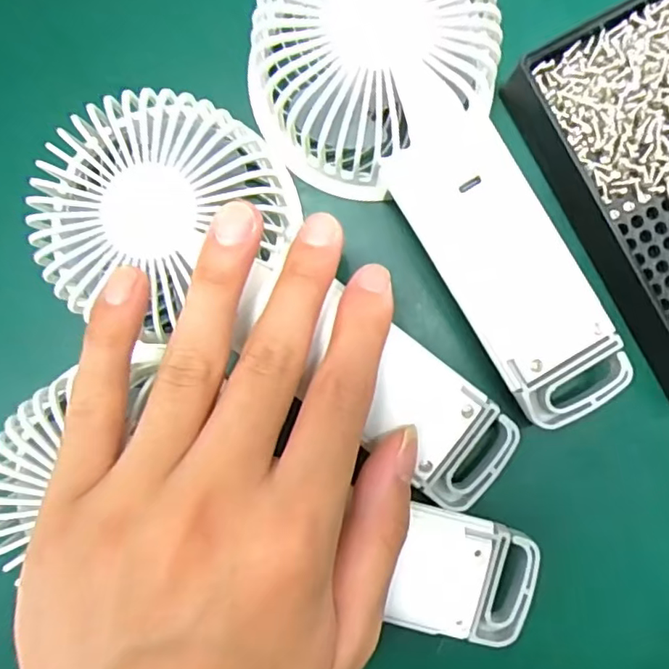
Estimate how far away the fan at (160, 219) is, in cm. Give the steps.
Endpoints: (30, 178), (519, 440)
Actual size ≈ 19.1 cm
Size in the image = √((519 - 30)² + (440 - 178)²) = 555 px
Focal length ≈ 560 px
Distance = focal length · actual size / size in the image = 560 · 19.1 / 555 = 19.3 cm
